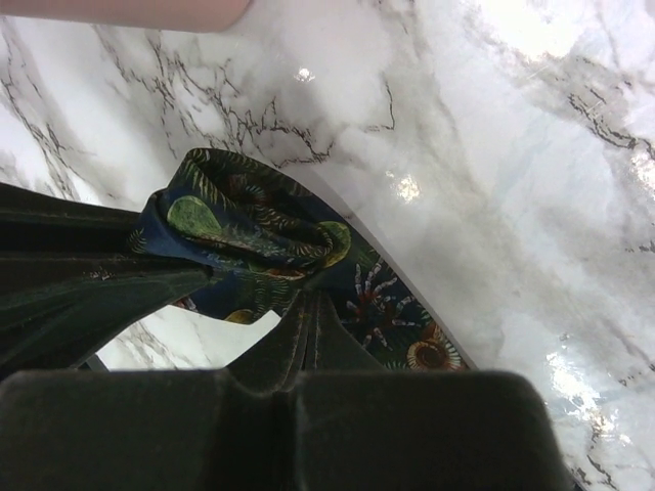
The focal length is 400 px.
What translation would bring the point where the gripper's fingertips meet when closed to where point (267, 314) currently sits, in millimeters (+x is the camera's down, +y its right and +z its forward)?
(11, -23, 36)

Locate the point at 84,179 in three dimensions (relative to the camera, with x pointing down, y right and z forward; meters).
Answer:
(-0.037, -0.134, 0.217)

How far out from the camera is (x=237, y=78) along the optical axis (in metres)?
0.154

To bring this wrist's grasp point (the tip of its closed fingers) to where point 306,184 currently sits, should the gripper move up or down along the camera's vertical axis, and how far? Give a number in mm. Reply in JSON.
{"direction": "up", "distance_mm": 44}

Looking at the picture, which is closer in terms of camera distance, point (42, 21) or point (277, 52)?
point (277, 52)

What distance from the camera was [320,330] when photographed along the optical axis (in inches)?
4.15

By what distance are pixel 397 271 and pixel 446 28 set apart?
0.080 metres

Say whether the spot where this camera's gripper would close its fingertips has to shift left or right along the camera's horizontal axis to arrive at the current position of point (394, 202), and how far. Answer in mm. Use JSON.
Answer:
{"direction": "right", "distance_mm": 29}

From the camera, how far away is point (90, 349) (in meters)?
0.121

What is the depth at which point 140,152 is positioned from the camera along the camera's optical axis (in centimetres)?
19.1

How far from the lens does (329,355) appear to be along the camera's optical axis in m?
0.088

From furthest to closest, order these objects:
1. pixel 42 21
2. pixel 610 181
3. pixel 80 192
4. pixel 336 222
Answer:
1. pixel 80 192
2. pixel 42 21
3. pixel 336 222
4. pixel 610 181

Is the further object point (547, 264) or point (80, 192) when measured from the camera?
point (80, 192)

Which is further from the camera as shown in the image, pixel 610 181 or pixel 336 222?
pixel 336 222

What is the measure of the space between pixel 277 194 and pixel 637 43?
0.340 feet

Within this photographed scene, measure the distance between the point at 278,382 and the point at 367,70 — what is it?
0.103 metres

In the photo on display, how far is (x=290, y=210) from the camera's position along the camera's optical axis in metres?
0.131

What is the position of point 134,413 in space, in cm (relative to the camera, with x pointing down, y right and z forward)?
(1.3, -1.6, 3.2)

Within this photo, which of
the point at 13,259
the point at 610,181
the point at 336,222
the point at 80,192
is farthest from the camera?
the point at 80,192

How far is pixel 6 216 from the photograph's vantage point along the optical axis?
9.4 centimetres

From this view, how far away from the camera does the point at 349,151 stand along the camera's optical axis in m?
0.142

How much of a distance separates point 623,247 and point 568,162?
29 millimetres

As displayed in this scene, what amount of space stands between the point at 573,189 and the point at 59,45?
0.762 ft

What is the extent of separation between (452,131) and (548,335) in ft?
0.239

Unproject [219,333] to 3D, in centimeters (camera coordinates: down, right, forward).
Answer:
(4.4, -5.6, 20.4)

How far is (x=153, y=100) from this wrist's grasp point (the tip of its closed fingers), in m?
0.115

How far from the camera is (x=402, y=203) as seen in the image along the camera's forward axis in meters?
0.139
